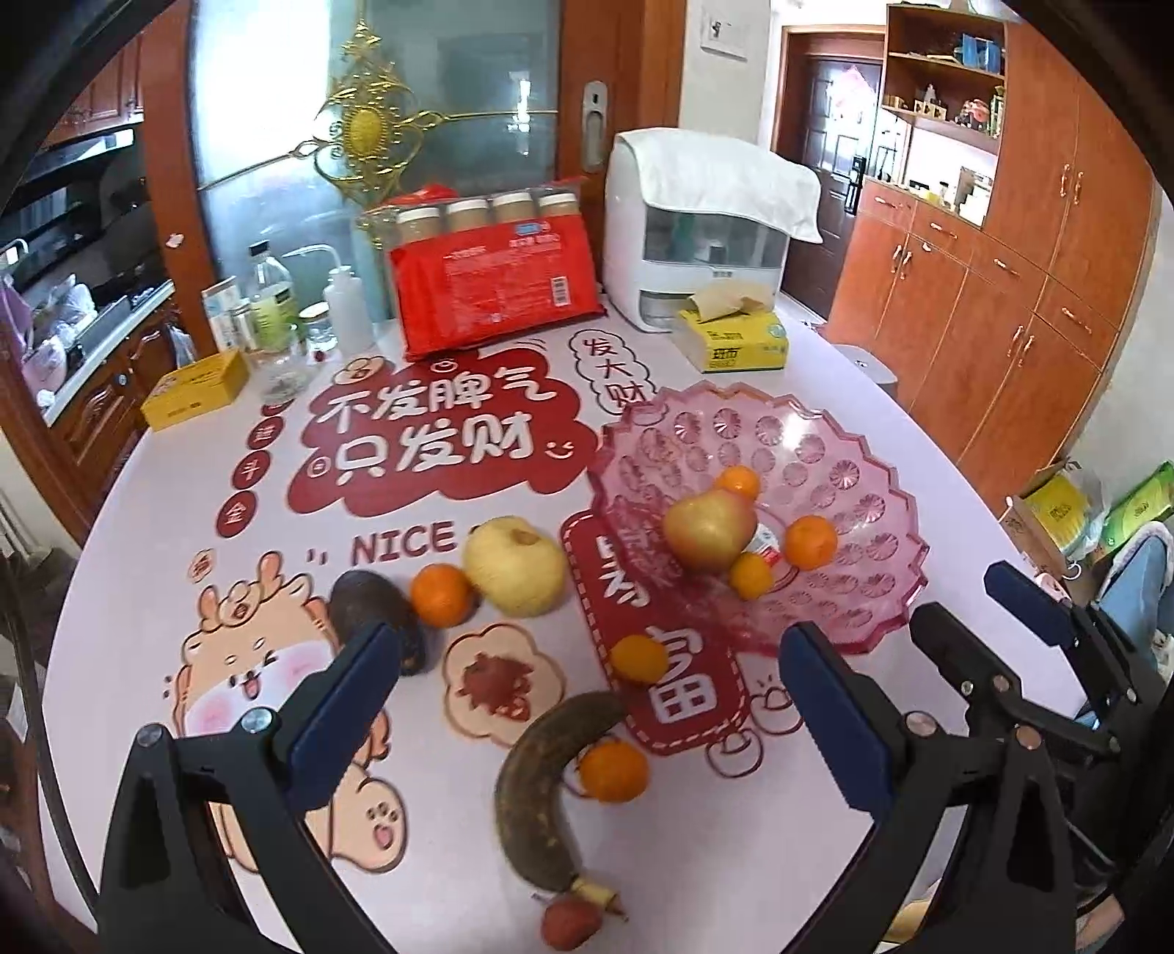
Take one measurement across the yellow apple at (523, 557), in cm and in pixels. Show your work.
Real span ≈ 5.9 cm
Edges: (491, 603), (542, 531)
Apparent span = √((542 - 491)² + (603 - 531)²) = 88 px
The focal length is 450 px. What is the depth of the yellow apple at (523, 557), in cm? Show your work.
Depth = focal length × real span / apparent span = 450 × 5.9 / 88 = 30.2 cm
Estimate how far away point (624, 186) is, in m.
0.483
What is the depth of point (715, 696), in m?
0.275
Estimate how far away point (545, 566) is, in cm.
28.1
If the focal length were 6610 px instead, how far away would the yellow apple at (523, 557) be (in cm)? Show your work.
Depth = focal length × real span / apparent span = 6610 × 5.9 / 88 = 443.2 cm
